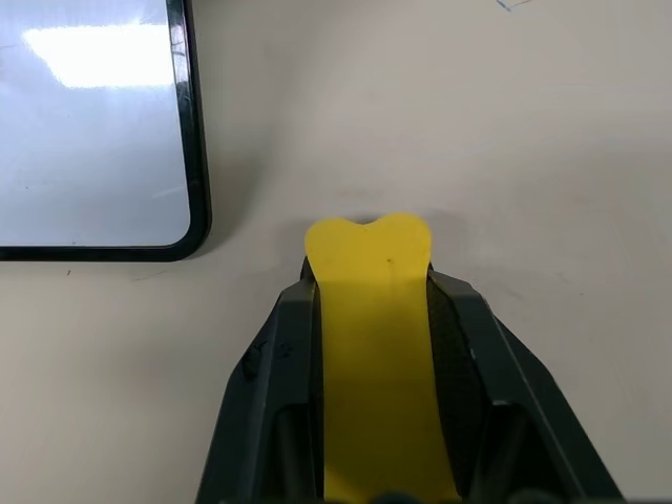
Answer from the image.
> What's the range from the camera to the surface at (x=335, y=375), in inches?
3.3
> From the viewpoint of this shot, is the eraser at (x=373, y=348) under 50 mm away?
No
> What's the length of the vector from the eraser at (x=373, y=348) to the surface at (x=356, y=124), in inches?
2.3
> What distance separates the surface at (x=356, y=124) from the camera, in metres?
0.110
